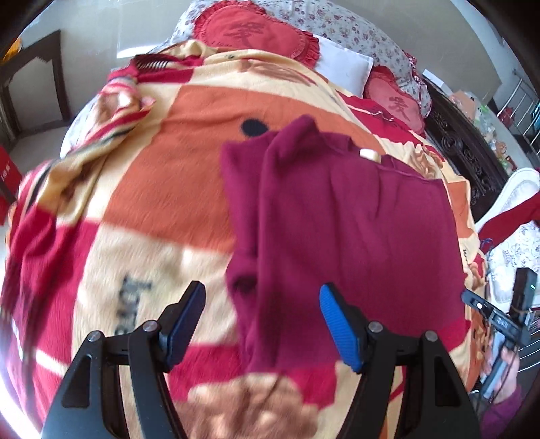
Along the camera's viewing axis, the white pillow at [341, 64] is fifty-three centimetres out.
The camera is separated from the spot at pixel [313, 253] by seventeen centimetres.
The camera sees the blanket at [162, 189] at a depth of seventeen centimetres.
